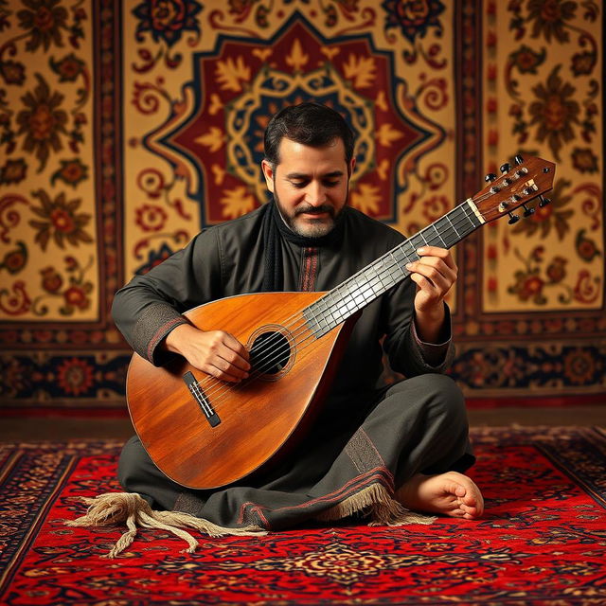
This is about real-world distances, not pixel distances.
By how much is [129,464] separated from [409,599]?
96 cm

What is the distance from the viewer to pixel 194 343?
217 centimetres

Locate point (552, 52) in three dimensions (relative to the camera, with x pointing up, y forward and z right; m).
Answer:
(1.08, 3.82, 1.07)

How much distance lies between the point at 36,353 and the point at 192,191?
3.17 ft

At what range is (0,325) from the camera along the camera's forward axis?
3.81m

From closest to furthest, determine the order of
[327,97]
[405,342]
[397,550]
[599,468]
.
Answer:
1. [397,550]
2. [405,342]
3. [599,468]
4. [327,97]

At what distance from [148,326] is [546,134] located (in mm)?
2268

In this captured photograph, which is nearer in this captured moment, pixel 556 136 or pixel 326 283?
pixel 326 283

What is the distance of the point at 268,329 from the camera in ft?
7.25

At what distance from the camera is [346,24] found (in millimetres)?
3770

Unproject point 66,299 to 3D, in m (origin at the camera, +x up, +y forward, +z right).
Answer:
(0.01, 3.81, -1.02)

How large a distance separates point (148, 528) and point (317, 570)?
1.74 feet

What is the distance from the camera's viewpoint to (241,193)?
12.5 ft

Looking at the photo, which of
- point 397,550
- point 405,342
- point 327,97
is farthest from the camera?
point 327,97

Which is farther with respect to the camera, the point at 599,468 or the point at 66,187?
the point at 66,187

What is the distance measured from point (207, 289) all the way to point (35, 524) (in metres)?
0.76

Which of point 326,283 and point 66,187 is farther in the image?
point 66,187

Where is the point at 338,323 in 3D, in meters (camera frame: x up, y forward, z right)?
(-0.05, 2.14, 0.09)

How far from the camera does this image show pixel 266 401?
2.16m

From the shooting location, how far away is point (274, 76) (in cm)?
378

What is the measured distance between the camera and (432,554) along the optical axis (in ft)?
6.26

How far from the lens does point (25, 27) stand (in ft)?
12.2

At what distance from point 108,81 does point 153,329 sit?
185cm
